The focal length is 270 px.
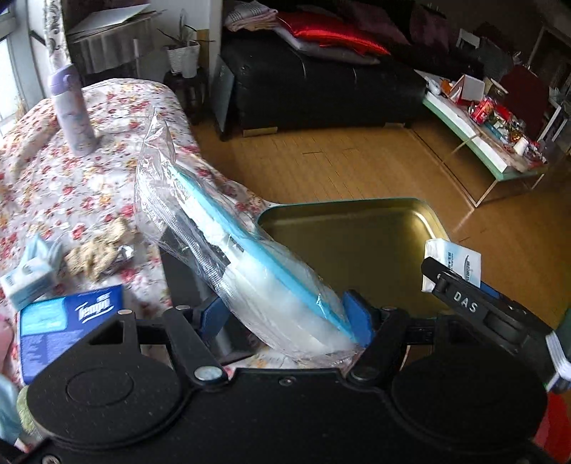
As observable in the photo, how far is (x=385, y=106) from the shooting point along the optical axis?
1.124 m

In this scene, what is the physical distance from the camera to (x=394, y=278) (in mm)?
349

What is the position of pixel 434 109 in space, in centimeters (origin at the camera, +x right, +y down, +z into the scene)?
(75.5, -63.6, 111.3)

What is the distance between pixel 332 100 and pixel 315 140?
0.199 meters

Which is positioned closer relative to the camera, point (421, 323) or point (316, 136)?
point (421, 323)

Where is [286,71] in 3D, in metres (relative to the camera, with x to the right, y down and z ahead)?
(-0.006, -0.588, 0.845)

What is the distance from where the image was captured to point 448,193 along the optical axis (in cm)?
105.9

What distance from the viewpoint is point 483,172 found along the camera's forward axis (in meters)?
1.238

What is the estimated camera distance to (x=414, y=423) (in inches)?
1.57

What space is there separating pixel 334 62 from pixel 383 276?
909 millimetres

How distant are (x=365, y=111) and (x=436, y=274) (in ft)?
3.733

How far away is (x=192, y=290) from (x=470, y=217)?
47.18 inches

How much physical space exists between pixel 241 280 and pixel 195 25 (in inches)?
46.83

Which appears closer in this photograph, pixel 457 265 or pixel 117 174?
pixel 457 265

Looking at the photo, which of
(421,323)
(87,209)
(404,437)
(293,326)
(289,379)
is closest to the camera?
(404,437)

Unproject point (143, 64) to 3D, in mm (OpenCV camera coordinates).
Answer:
(-505, -587, 691)

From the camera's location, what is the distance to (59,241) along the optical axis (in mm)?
281

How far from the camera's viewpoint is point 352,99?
1.038 m

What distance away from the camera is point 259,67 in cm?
81.0

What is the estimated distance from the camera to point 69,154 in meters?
0.379

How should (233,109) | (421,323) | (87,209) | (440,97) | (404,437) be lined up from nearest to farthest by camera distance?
(404,437), (421,323), (87,209), (233,109), (440,97)

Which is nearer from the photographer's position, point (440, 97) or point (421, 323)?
point (421, 323)

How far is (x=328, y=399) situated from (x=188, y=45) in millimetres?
1181
